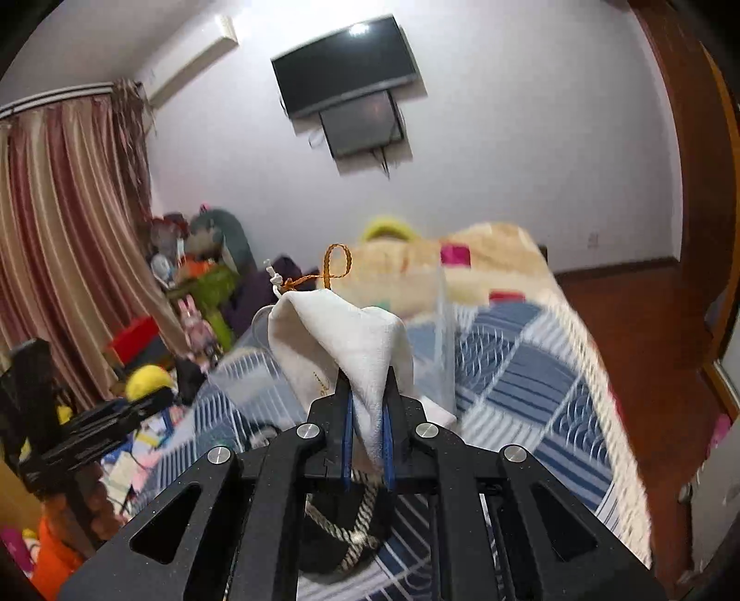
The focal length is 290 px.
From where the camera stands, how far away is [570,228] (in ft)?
4.233

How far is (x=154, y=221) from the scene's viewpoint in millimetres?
1634

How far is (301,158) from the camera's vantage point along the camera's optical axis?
1464mm

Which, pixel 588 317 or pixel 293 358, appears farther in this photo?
pixel 588 317

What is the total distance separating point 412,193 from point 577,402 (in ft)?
4.749

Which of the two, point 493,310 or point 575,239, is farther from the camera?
point 575,239

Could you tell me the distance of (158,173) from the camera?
165.6cm

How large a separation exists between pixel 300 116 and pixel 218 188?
771 mm

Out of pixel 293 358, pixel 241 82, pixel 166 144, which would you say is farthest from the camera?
pixel 166 144

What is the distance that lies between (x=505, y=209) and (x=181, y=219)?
210.8 cm

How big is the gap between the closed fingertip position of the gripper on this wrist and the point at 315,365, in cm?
2.7

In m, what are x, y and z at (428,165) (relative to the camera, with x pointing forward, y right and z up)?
(1.348, 0.350, 0.744)

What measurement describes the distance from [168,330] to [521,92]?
253.3 cm

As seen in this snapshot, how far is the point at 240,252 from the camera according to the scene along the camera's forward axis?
170.1 cm

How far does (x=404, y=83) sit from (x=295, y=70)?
601 mm

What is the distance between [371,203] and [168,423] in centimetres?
141.4

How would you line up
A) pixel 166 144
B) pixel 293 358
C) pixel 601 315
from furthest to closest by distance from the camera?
pixel 166 144, pixel 601 315, pixel 293 358

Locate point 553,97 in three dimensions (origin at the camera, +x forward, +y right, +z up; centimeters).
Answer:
(94.8, 101.9, 111.6)

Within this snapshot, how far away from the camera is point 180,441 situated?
0.327m

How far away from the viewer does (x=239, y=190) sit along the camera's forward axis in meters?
1.628

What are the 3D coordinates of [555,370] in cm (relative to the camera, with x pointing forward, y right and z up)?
(20.8, 17.2, -5.6)

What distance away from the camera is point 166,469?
0.914ft

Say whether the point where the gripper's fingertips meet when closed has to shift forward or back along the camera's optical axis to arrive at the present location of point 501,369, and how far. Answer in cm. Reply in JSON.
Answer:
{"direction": "forward", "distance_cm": 11.2}

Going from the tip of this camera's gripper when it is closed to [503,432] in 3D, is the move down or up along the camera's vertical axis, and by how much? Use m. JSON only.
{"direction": "down", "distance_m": 0.062}

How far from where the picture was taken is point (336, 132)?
128.9 centimetres

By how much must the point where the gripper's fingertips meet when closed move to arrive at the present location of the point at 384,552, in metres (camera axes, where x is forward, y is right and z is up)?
(0.014, 0.014, -0.133)
